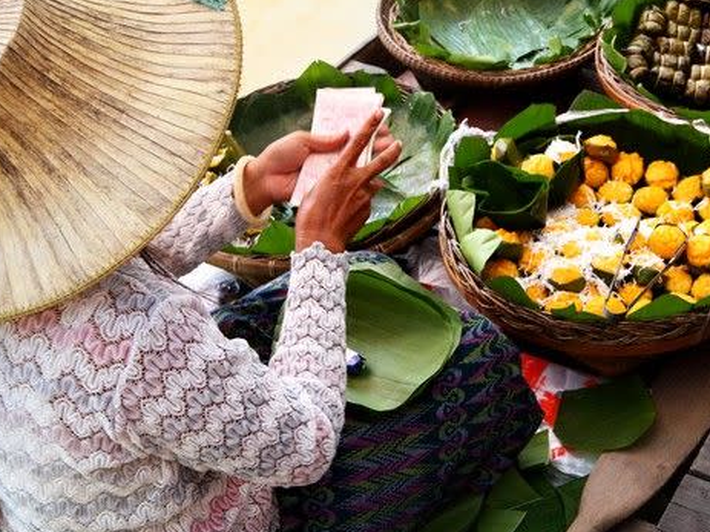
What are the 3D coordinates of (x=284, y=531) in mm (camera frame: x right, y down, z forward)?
(-116, 441, 1964)

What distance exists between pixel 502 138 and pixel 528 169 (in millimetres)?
112

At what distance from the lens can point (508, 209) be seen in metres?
2.56

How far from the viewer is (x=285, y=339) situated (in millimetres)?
1762

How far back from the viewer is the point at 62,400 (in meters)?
1.61

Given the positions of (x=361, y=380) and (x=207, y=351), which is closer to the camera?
(x=207, y=351)

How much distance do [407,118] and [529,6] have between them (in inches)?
23.7

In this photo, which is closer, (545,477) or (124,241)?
(124,241)

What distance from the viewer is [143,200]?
1608 millimetres

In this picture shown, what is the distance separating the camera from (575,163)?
102 inches

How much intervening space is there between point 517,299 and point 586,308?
0.15m

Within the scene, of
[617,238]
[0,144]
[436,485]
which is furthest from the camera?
[617,238]

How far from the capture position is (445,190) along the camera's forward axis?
8.58ft

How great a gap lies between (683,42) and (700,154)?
415 mm

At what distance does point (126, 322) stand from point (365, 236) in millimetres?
1127

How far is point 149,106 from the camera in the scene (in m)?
1.66

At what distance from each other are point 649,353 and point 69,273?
3.94ft

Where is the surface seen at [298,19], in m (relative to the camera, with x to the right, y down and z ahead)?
(-0.24, -1.06, 5.02)

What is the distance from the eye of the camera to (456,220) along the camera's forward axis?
2498 mm

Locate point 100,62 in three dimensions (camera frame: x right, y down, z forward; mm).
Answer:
(-351, -282, 1646)

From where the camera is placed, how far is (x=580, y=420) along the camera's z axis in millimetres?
2325

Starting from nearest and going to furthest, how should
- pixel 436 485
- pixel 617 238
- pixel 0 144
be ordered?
1. pixel 0 144
2. pixel 436 485
3. pixel 617 238
